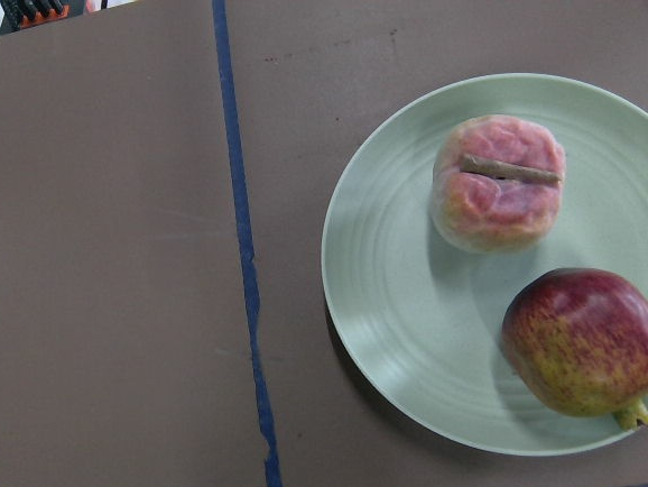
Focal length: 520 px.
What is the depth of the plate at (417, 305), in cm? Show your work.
Actual span ≈ 22.9 cm
Edges: (484, 76), (484, 449)
Apparent span = 449 − 76 = 373 px
Distance from the camera = focal length × actual span / apparent span = 520 × 22.9 / 373 = 31.9 cm
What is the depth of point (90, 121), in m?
0.420
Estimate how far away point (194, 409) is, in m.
0.364
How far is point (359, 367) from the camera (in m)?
0.323
